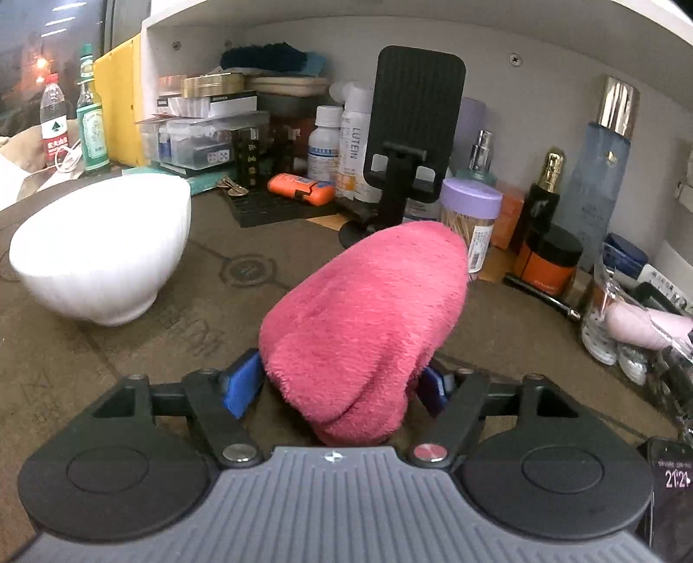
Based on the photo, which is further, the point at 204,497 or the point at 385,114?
the point at 385,114

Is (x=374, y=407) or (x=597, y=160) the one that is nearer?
(x=374, y=407)

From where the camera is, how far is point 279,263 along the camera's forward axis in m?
0.24

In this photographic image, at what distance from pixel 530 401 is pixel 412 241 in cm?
6.9

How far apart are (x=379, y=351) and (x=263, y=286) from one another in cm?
14.6

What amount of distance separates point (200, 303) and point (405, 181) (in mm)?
173

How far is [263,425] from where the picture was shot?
0.14 metres

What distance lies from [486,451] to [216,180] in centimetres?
37.7

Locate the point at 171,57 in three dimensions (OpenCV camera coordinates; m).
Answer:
(-0.238, -0.329, 0.337)

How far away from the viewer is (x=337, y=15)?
312 mm

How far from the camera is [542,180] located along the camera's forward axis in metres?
0.26

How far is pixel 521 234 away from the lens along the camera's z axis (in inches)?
10.86

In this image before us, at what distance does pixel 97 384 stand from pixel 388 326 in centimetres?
15.9

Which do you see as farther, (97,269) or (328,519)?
(97,269)

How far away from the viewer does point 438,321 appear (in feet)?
0.32

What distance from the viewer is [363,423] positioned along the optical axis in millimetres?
94

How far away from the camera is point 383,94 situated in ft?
0.70

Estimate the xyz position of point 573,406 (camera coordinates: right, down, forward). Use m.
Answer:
(0.063, 0.033, 0.064)

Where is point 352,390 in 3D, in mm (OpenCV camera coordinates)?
(5, 31, 89)

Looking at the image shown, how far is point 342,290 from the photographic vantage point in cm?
10.1

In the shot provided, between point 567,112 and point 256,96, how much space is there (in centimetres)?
35.7

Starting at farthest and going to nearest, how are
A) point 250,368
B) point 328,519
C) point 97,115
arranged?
point 97,115 → point 250,368 → point 328,519

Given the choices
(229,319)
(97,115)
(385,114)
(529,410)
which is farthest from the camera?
(97,115)
